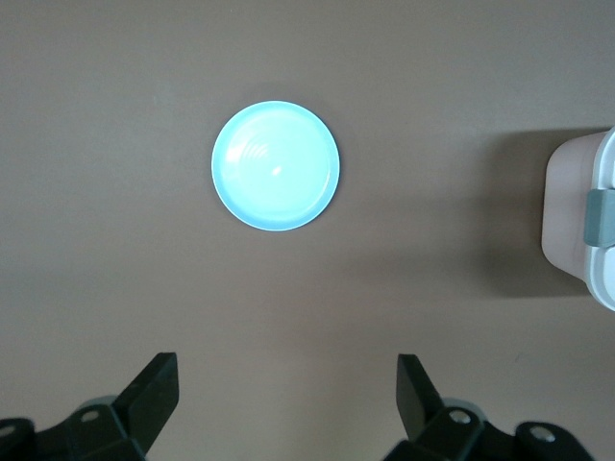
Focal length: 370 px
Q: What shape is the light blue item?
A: It is round.
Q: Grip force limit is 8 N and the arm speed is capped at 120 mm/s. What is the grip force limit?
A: The grip force limit is 8 N.
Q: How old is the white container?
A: The photo can't show how old the container is.
Q: whether the blue plate located at (276, 166) is farther from the viewer than the spot at (431, 429)
A: Yes.
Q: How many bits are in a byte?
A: Eight bits
Q: Depth estimate for the spot at (95, 253), please. Use mm.
A: 581 millimetres.
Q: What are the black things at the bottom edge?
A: They look like the two fingers of the gripper.
